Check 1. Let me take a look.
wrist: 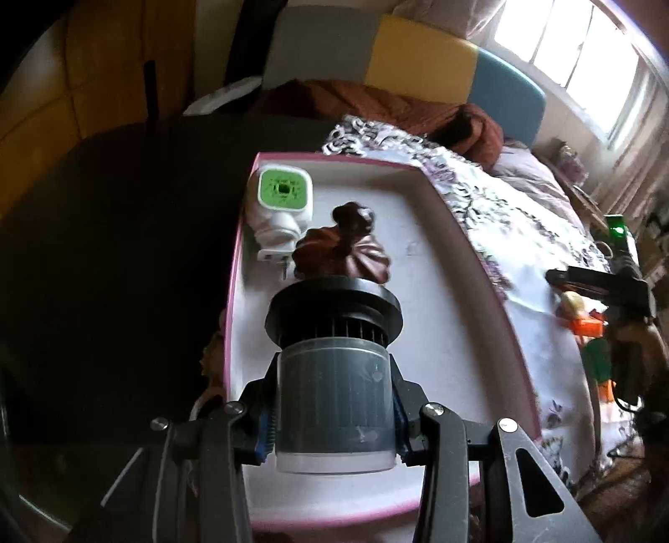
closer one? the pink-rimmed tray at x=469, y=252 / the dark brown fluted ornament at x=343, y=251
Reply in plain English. The closer one is the dark brown fluted ornament.
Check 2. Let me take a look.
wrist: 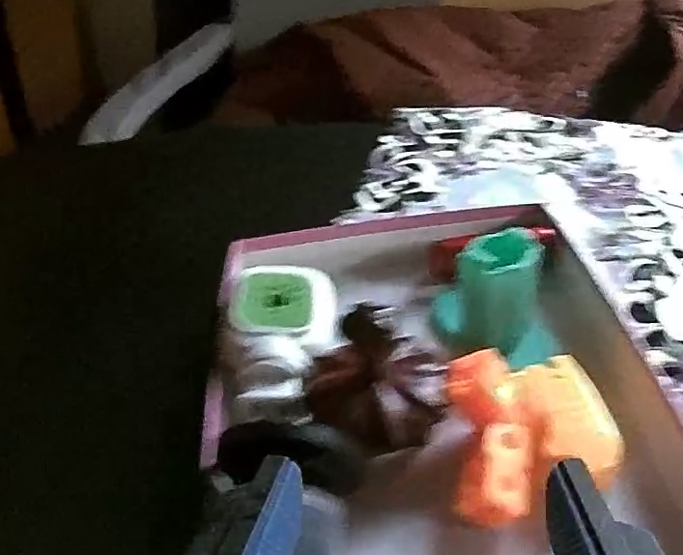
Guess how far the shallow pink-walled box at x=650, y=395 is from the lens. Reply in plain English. The depth is 22.9 centimetres.
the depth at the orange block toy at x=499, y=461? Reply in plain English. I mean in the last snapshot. Close to 21.1 centimetres.
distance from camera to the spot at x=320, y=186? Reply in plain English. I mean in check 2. Estimated at 44.4 centimetres.
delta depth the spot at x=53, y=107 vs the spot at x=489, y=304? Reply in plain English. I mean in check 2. 93.1 centimetres behind.
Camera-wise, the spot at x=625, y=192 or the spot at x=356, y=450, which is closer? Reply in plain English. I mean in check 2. That's the spot at x=356, y=450.
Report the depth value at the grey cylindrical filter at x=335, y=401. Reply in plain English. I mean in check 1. Approximately 7.5 centimetres.
